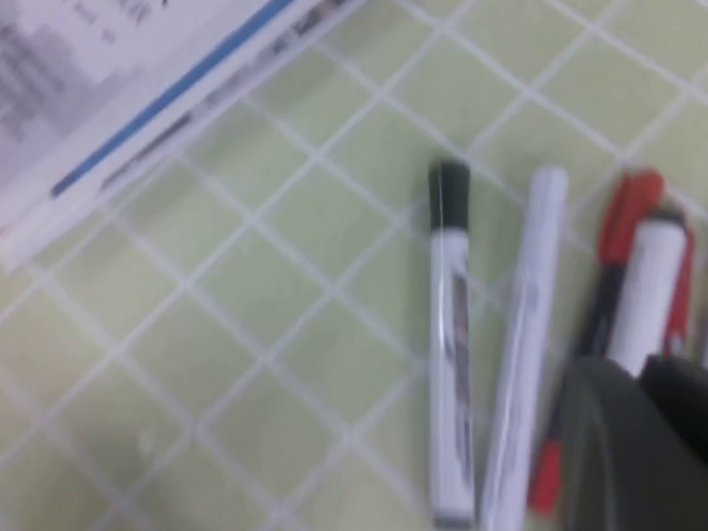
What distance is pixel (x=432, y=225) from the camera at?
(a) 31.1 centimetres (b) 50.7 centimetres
a
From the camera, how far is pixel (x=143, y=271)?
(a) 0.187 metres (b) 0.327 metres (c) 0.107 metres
b
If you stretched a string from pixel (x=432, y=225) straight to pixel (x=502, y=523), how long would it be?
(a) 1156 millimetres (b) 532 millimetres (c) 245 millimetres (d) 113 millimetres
d
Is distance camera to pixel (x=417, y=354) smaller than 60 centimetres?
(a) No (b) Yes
b
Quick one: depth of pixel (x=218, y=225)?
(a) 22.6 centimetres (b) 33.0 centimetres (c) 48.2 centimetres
b
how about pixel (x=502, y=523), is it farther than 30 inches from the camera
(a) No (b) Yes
a
